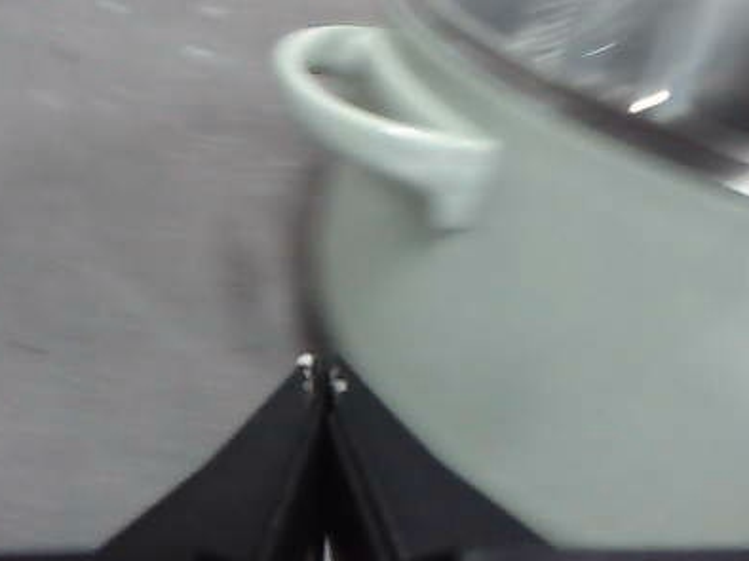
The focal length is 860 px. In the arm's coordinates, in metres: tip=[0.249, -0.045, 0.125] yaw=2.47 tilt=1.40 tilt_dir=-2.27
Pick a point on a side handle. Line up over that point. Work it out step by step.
Side handle: pixel (384, 126)
Spot straight below the gripper: below the image
Error right in the image: about 0.014 m
Error up in the image: about 0.087 m
Image right, in the arm's axes = (cos(yaw), sin(yaw)) = (cos(2.47), sin(2.47)) = (-0.783, 0.622)
Image up, in the arm's axes = (-sin(yaw), cos(yaw)) = (-0.622, -0.783)
Move = error right * image right + error up * image up = 0.014 * (-0.783, 0.622) + 0.087 * (-0.622, -0.783) = (-0.065, -0.059) m
New position = tip + move = (0.249, -0.045) + (-0.065, -0.059) = (0.184, -0.104) m
Length of the move = sqrt((-0.065)^2 + (-0.059)^2) = 0.088 m
Lined up to begin with (within 0.02 m)? 0.088 >= 0.02, so no
